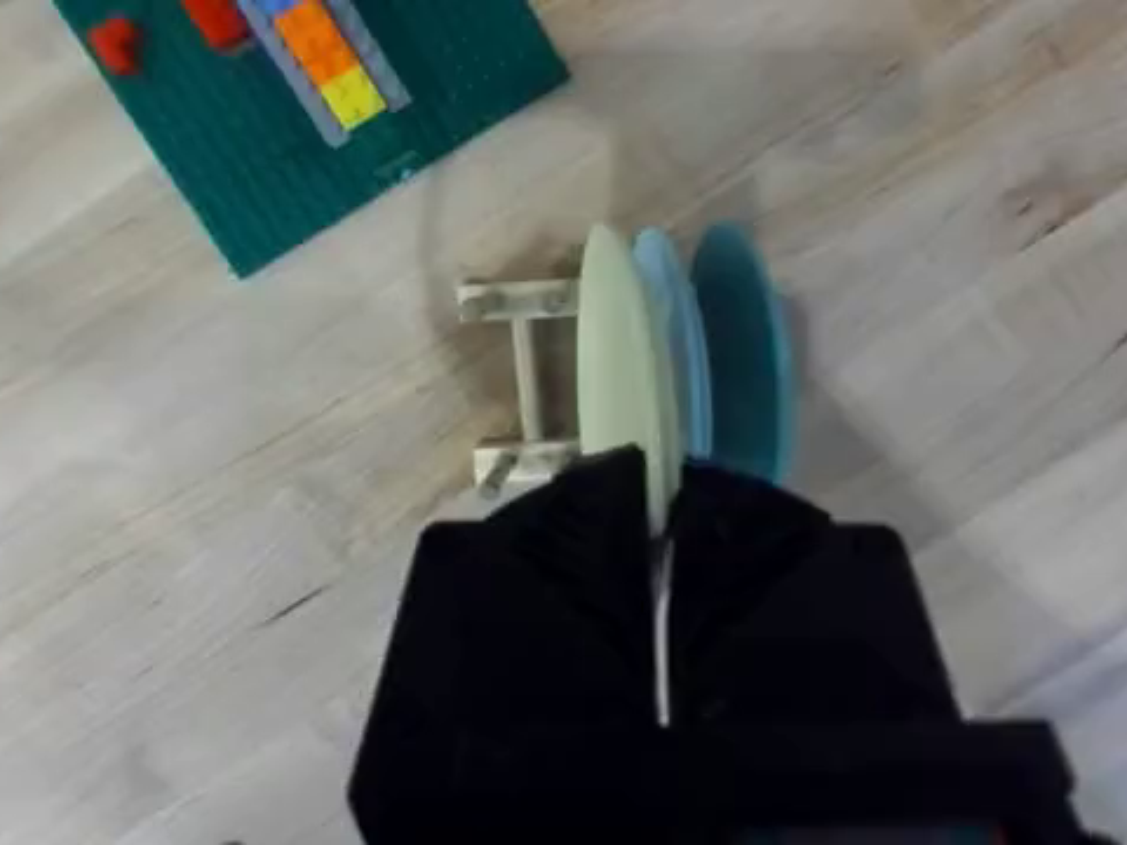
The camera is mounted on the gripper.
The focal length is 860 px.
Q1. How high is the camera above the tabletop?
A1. 37.0 centimeters

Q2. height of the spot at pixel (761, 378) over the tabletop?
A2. 11.7 centimeters

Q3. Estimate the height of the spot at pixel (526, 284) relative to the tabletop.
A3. 1.5 centimeters

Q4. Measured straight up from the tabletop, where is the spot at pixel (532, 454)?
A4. 1.6 centimeters

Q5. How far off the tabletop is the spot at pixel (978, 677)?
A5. 0.0 centimeters

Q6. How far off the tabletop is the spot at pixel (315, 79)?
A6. 7.0 centimeters

